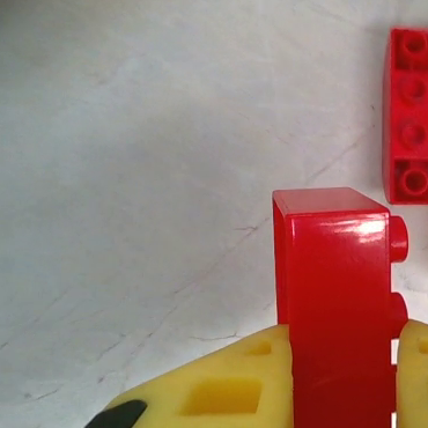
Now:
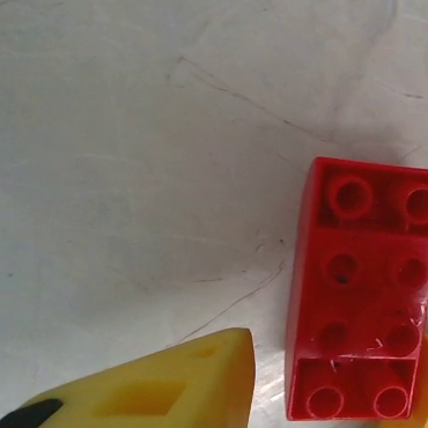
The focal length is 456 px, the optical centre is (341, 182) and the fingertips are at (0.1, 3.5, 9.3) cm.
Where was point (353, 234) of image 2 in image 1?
[420, 73]
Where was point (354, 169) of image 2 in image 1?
[415, 33]
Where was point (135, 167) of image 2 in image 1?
[277, 64]
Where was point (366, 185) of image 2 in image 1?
[424, 41]
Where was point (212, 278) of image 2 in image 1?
[328, 134]
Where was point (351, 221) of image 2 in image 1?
[417, 64]
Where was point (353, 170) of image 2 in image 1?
[415, 33]
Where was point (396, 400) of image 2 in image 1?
out of view
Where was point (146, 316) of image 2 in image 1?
[287, 161]
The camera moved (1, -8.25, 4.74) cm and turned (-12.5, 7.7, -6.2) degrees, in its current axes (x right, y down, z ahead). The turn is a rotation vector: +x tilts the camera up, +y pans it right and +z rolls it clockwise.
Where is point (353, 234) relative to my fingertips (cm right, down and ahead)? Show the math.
Same point in image 1: (420, 73)
Lens distortion: small
Corrected for the turn = (420, 73) rotated by (12.5, -7.7, 6.2) degrees = (379, -30)
Parallax in y = -30 − 234 = -264 px
Pixels from centre = -30 − 182 = -212 px
Depth = (focal length × move down − pixels from centre × move ahead) ÷ parallax = (456 × (-8.25) − (-212) × 4.74) ÷ (-264) = (-3762 − (-1004.88)) ÷ (-264) = -2757.12 ÷ (-264) = 10.4 cm
Right of the camera = (x − centre x) × depth ÷ focal length = (353 − 341) × 10.4 ÷ 456 = 0.3 cm
Down from the camera = (y − centre y) × depth ÷ focal length = (234 − 182) × 10.4 ÷ 456 = 1.2 cm
Offset = (right, down, depth) − fingertips = (0.3, 1.2, 10.4) − (0.1, 3.5, 9.3) = (0.2, -2.3, 1.1) cm
Is that point where the fingertips would close? no
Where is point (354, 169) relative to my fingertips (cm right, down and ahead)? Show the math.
Same point in image 1: (415, 33)
Lens distortion: small
Corrected for the turn = (415, 33) rotated by (12.5, -7.7, 6.2) degrees = (380, -77)
Parallax in y = -77 − 169 = -246 px
Pixels from centre = -77 − 182 = -259 px
Depth = (focal length × move down − pixels from centre × move ahead) ÷ parallax = (456 × (-8.25) − (-259) × 4.74) ÷ (-246) = (-3762 − (-1227.66)) ÷ (-246) = -2534.34 ÷ (-246) = 10.3 cm
Right of the camera = (x − centre x) × depth ÷ focal length = (354 − 341) × 10.3 ÷ 456 = 0.3 cm
Down from the camera = (y − centre y) × depth ÷ focal length = (169 − 182) × 10.3 ÷ 456 = -0.3 cm
Offset = (right, down, depth) − fingertips = (0.3, -0.3, 10.3) − (0.1, 3.5, 9.3) = (0.2, -3.8, 1.0) cm
Is that point where the fingertips would close? no
